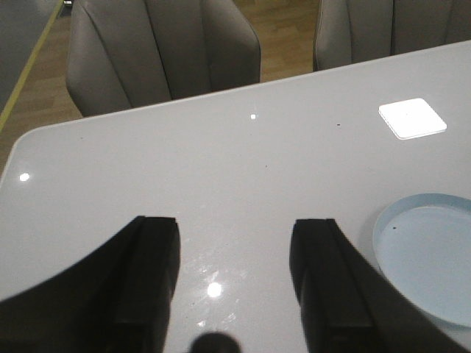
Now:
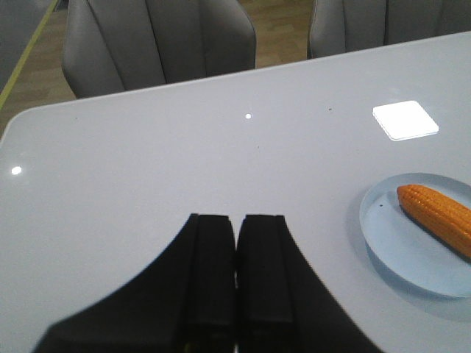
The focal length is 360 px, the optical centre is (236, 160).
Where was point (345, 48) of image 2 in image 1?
[351, 59]
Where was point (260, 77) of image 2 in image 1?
[266, 91]
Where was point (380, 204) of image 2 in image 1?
[393, 227]
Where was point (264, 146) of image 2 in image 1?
[272, 165]
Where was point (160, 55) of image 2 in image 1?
[164, 68]
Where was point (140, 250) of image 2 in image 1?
hidden
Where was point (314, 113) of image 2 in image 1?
[322, 129]
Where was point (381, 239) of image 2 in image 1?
[395, 265]
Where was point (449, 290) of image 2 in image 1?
[466, 320]
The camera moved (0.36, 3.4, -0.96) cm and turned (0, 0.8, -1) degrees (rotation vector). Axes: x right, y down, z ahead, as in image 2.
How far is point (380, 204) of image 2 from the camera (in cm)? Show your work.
In image 1: (393, 227)
Lens distortion: small
Corrected for the turn = (393, 227) rotated by (0, -0.8, 1) degrees = (386, 229)
Disparity in y = 229 - 204 = 25 px
Pixels from centre = 229 - 160 = 69 px
Depth = (focal length * move down - pixels from centre * move ahead) / disparity = (360 * 3.4 - 69 * (-0.96)) / 25 = (1224 - (-66.24)) / 25 = 1290.24 / 25 = 51.6 cm
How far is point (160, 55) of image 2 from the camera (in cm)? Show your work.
In image 1: (164, 68)
Lens distortion: small
Corrected for the turn = (164, 68) rotated by (0, -0.8, 1) degrees = (160, 66)
Disparity in y = 66 - 55 = 11 px
Pixels from centre = 66 - 160 = -94 px
Depth = (focal length * move down - pixels from centre * move ahead) / disparity = (360 * 3.4 - (-94) * (-0.96)) / 11 = (1224 - 90.24) / 11 = 1133.76 / 11 = 103.1 cm
